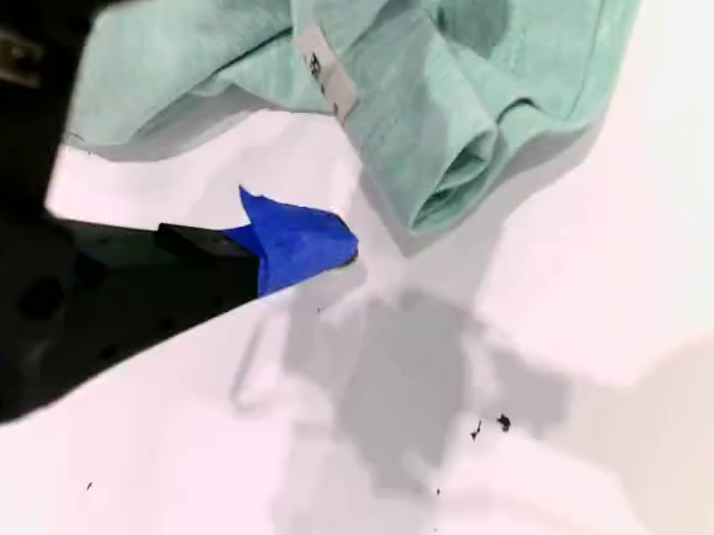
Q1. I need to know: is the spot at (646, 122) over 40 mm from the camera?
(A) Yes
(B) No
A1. A

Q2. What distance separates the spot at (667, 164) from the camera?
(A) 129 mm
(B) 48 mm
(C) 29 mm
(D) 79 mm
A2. D

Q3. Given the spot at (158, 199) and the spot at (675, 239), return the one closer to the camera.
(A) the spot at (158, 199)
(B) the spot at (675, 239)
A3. B

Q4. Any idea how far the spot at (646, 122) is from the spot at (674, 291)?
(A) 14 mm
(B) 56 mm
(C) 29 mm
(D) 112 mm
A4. C

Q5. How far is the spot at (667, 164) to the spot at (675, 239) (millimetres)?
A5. 12 mm.

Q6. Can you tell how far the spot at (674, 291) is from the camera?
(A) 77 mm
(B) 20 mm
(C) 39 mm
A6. A

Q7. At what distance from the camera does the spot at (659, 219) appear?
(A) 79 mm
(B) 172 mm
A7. A

